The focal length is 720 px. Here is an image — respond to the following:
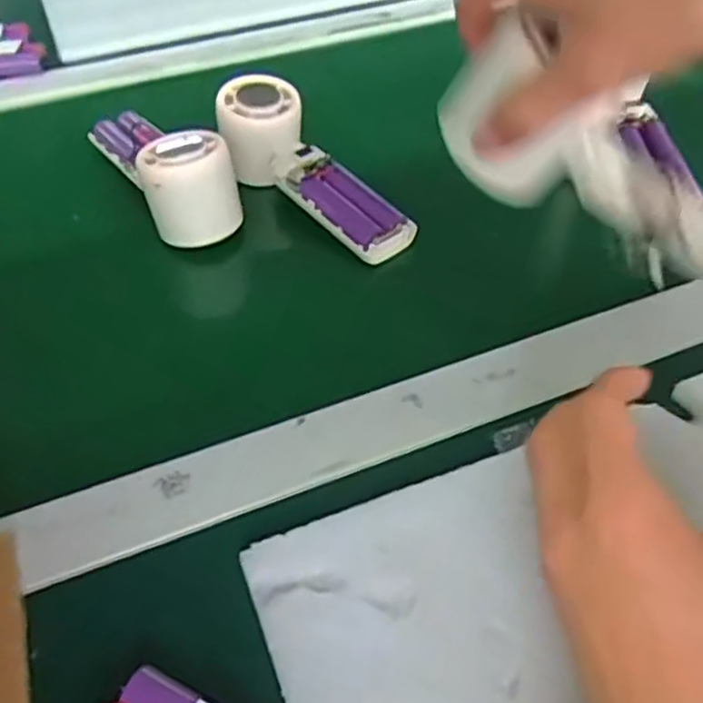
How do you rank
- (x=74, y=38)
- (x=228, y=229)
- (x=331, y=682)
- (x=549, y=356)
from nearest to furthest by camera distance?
1. (x=331, y=682)
2. (x=549, y=356)
3. (x=228, y=229)
4. (x=74, y=38)

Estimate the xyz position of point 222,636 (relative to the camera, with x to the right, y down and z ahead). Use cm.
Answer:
(-5.0, 11.2, 28.2)

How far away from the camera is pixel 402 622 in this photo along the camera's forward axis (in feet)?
0.911

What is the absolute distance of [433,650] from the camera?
272 millimetres

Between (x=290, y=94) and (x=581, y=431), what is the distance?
13.17 inches

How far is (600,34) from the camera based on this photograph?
0.768 ft

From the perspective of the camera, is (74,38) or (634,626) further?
(74,38)

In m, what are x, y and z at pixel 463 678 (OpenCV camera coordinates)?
(0.042, 0.121, 0.266)

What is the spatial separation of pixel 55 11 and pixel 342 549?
0.623m

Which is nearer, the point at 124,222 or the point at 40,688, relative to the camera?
the point at 40,688

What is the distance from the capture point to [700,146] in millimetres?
638

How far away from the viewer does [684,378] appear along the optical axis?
0.358 m

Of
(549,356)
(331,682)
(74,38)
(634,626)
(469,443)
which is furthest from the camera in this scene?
(74,38)

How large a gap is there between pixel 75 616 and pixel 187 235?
23.1cm

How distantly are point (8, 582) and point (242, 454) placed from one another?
0.112m

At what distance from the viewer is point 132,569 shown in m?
0.307

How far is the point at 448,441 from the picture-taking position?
1.144 ft

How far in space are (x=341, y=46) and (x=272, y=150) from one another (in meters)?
0.233

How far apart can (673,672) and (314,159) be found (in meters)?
0.362

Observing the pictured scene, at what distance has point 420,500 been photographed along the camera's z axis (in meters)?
0.313

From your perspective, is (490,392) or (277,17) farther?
(277,17)

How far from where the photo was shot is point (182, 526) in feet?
1.049

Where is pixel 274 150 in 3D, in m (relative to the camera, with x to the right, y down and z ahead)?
(-0.050, -0.132, 0.472)
